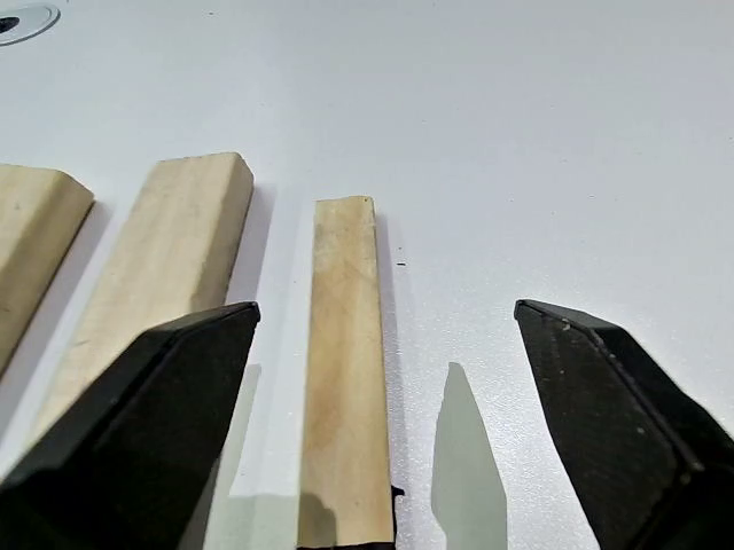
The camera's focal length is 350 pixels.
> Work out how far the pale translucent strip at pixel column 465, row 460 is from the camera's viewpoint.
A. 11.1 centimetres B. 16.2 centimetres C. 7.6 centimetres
A.
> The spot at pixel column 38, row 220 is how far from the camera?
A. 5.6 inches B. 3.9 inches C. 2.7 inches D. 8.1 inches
A.
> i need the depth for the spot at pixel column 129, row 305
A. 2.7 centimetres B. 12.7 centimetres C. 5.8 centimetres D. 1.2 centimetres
B.
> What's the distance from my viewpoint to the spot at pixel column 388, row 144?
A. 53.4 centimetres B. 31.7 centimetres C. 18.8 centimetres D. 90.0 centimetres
C.
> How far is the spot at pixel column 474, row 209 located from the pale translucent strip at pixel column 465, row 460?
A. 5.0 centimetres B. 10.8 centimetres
B.
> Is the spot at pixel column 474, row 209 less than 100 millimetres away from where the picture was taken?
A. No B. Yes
A.
